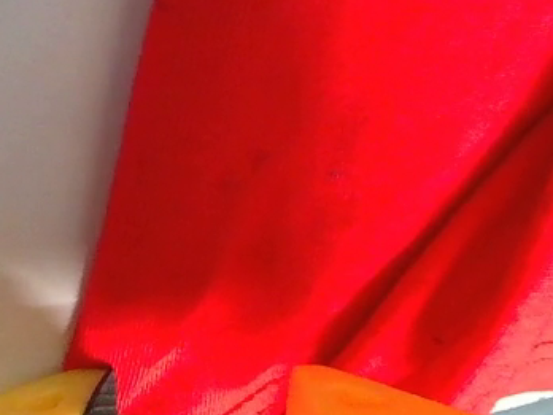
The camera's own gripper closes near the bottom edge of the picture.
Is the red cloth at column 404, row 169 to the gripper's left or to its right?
The side of the gripper that the red cloth at column 404, row 169 is on is the right.
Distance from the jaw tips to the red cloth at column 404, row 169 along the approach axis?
Looking down the gripper's axis, the fingertips are behind the red cloth at column 404, row 169 by 0.01m.
